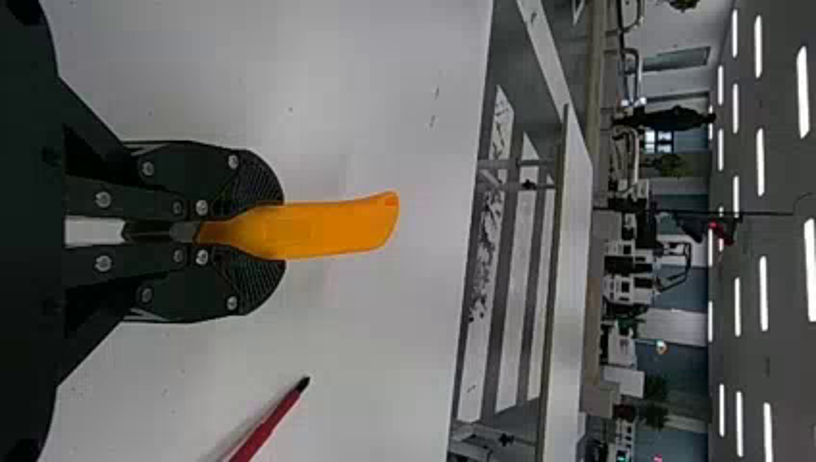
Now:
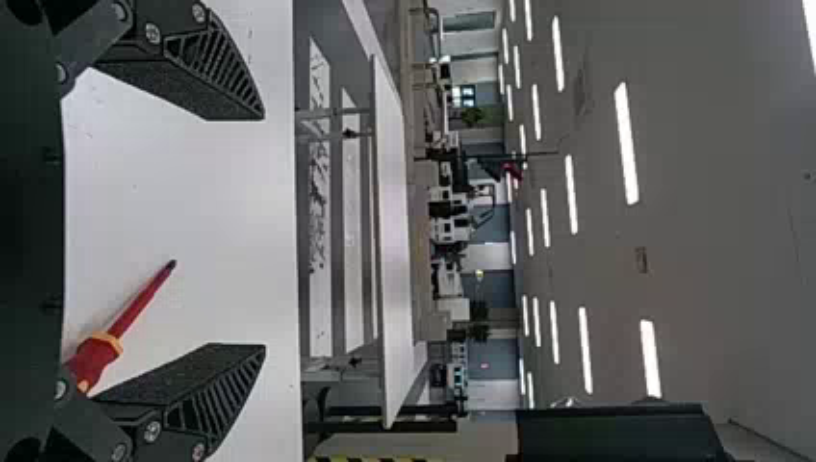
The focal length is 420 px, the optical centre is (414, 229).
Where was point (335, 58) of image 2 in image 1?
[521, 106]
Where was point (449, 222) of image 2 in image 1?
[628, 280]
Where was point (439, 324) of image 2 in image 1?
[605, 396]
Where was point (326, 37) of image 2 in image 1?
[512, 83]
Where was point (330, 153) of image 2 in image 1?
[504, 201]
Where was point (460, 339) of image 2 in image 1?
[628, 418]
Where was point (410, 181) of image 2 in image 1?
[587, 232]
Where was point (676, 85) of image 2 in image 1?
out of view
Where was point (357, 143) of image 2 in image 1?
[533, 194]
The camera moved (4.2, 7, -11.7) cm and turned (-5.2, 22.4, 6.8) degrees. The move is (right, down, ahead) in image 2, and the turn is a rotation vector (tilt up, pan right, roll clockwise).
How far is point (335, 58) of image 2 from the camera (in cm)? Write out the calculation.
In image 1: (521, 106)
Lens distortion: small
Without the rotation = (521, 106) rotated by (5.2, -22.4, -6.8) degrees = (337, 63)
Disparity in y = 63 - 58 = 5 px, too small to triangulate
Depth ≈ 351.1 cm
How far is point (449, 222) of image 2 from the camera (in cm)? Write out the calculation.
In image 1: (628, 280)
Lens distortion: small
Without the rotation = (628, 280) rotated by (5.2, -22.4, -6.8) degrees = (449, 224)
Disparity in y = 224 - 222 = 2 px, too small to triangulate
Depth ≈ 971.1 cm
